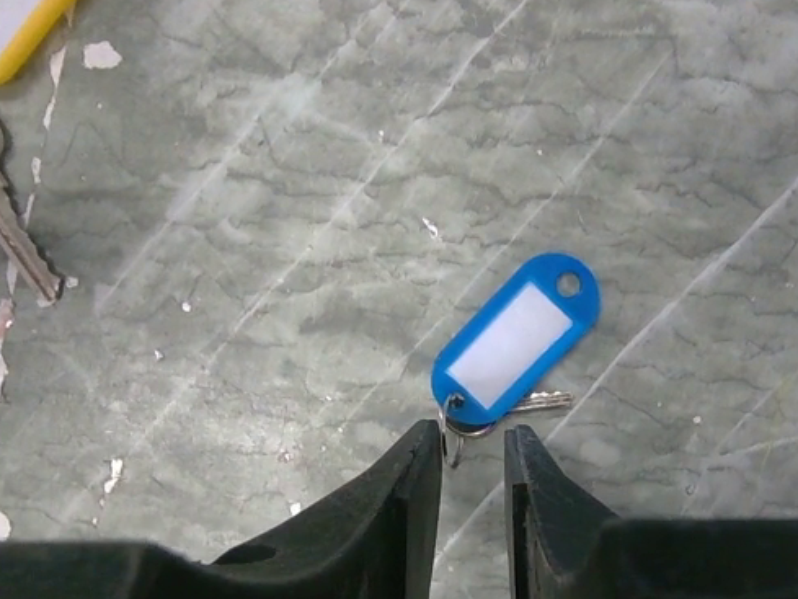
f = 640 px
Along where the gripper points, the separation between its tips and the small key seen at (x=542, y=402) is 0.5 inches.
Laterally, the small key seen at (x=542, y=402) lies away from the gripper tips by 0.6 inches right.
To line the gripper up with the silvery key seen at (x=4, y=201), it needs to move 4.5 inches left.
In the pointing direction, the distance still to close between the jaws and the silvery key seen at (x=4, y=201) is 1.7 inches.
